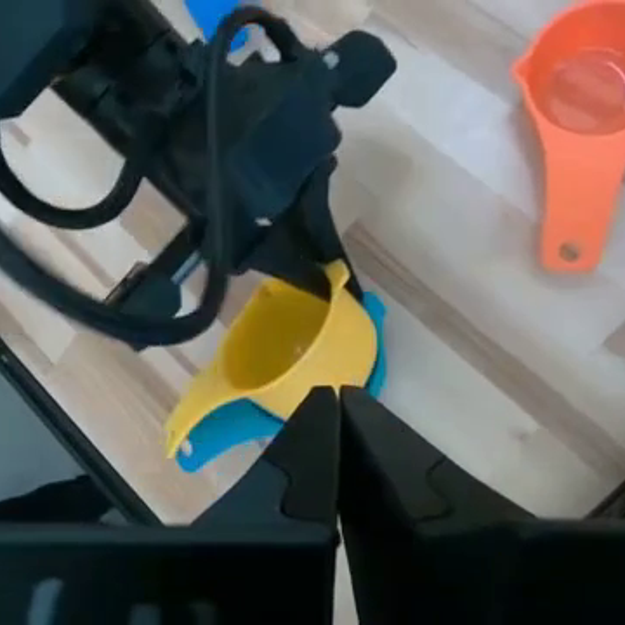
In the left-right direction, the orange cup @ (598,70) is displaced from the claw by 16.6cm right.
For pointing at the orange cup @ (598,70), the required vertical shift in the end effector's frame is up.
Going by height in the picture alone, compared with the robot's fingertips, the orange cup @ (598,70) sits higher.
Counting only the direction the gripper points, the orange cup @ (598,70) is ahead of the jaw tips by 24.4cm.
